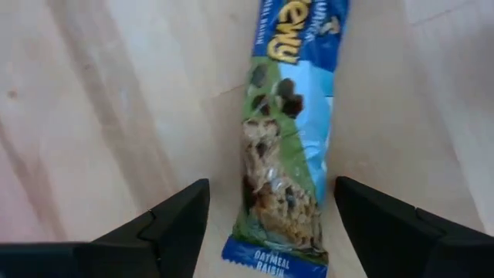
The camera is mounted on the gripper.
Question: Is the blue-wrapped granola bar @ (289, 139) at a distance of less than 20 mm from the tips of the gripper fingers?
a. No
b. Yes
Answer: a

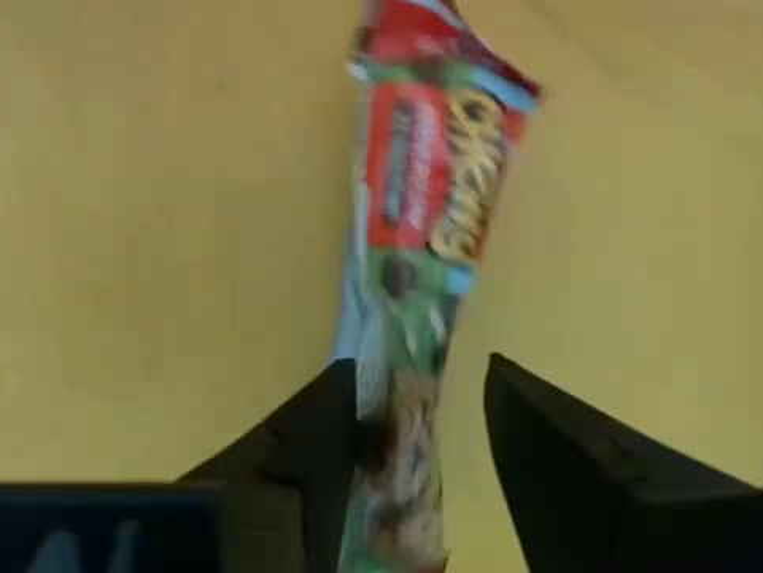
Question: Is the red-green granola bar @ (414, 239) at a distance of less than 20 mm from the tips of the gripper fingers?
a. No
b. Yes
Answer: a

